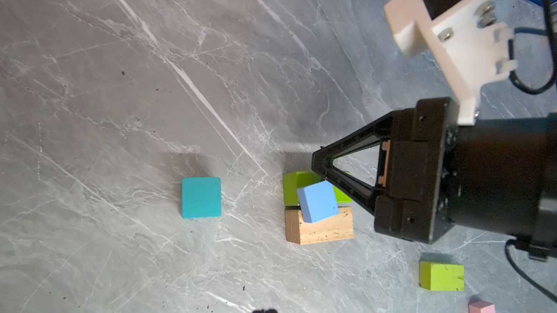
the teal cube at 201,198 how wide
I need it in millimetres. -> 30 millimeters.
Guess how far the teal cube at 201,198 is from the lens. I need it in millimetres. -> 194 millimeters.
